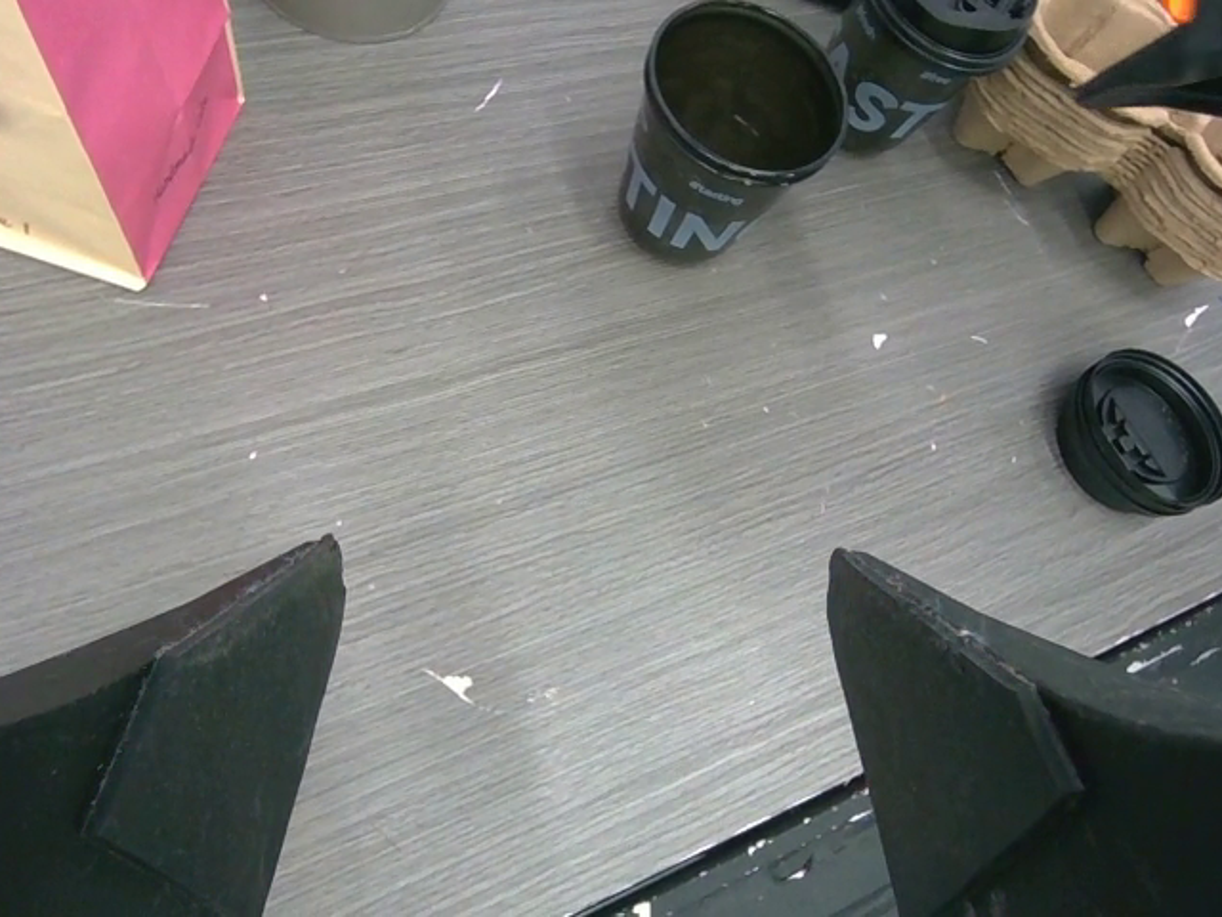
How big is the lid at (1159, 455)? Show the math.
Actual span ≈ 9.3 cm
Opposite edges: (1081, 377), (1208, 504)
Apparent span = √((1208 − 1081)² + (504 − 377)²) = 180 px
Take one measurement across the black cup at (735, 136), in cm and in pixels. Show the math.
Actual span ≈ 8.2 cm
Opposite edges: (640, 117), (829, 156)
Apparent span = √((829 − 640)² + (156 − 117)²) = 193 px
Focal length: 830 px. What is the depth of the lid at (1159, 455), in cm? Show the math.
Distance = focal length × actual span / apparent span = 830 × 9.3 / 180 = 42.9 cm
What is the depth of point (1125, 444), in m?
0.43
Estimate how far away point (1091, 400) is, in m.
0.43
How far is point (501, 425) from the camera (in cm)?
37.4
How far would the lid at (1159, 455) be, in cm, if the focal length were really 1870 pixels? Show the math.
Distance = focal length × actual span / apparent span = 1870 × 9.3 / 180 = 96.6 cm
